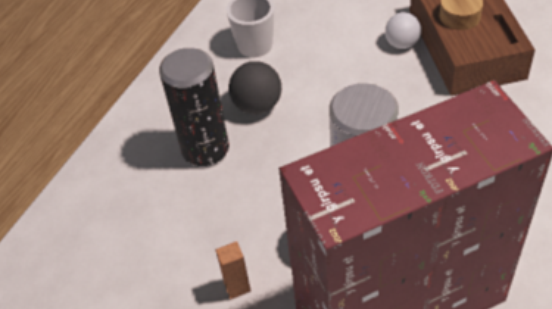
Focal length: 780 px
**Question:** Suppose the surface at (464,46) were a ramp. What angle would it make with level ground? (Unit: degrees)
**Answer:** 0

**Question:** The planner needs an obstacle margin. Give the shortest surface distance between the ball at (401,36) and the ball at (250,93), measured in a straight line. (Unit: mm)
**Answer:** 145

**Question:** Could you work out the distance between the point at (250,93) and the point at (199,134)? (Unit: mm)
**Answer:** 81

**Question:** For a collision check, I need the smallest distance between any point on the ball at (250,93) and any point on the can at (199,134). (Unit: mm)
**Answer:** 27

